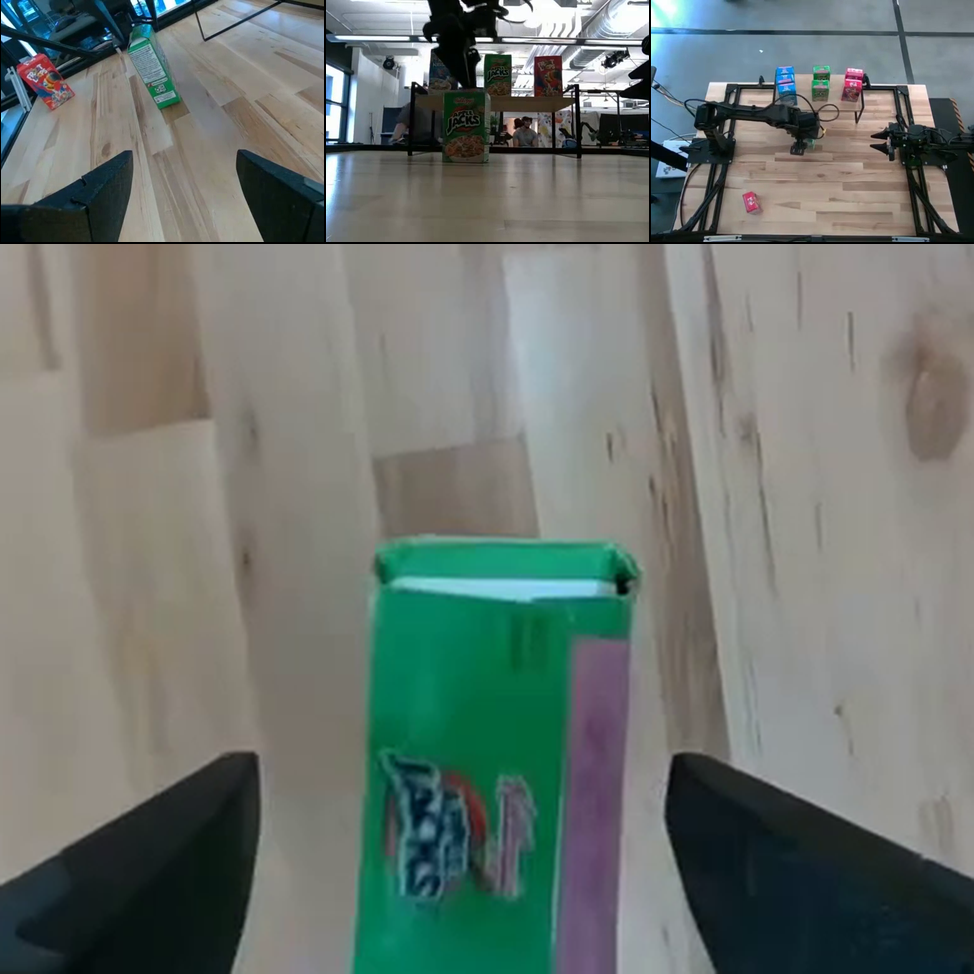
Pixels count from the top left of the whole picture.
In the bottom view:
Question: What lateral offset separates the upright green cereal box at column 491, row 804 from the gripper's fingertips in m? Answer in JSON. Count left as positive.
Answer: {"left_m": -0.002}

